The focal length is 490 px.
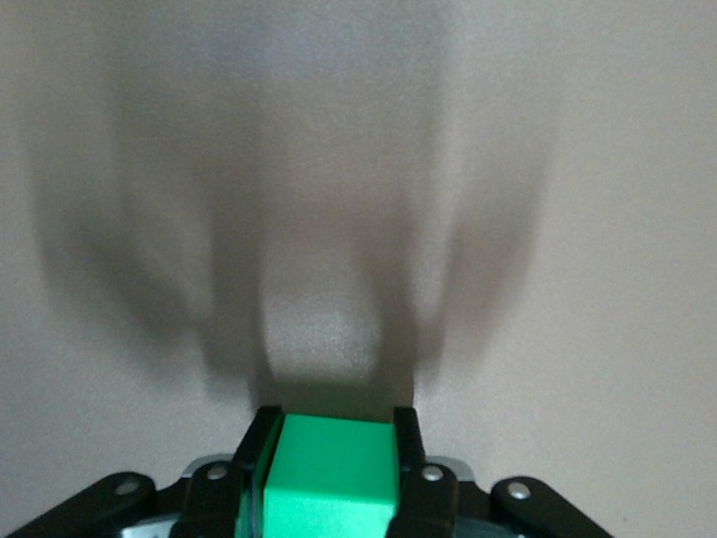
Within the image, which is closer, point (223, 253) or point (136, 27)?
point (136, 27)

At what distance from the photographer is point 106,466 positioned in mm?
164

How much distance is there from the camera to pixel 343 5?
0.124m

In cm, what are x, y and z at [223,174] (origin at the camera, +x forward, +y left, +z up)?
(13.7, 3.7, 2.6)

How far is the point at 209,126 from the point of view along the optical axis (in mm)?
132

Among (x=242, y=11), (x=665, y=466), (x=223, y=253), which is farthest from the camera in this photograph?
(x=665, y=466)

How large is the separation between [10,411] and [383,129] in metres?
0.147

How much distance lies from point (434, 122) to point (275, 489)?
0.105 meters

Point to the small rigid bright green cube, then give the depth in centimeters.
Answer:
(329,500), 12.3 centimeters

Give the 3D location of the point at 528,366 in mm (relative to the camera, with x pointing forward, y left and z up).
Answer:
(159, -56, -32)

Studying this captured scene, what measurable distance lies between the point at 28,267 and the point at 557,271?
157 mm

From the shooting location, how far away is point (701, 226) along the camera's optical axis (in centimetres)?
14.3

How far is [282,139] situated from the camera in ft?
0.439

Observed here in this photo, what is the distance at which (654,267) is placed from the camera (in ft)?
0.486

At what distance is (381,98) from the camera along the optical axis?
0.430ft

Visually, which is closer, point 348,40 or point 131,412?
point 348,40

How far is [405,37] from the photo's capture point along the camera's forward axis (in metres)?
0.126

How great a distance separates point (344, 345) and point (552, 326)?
0.067m
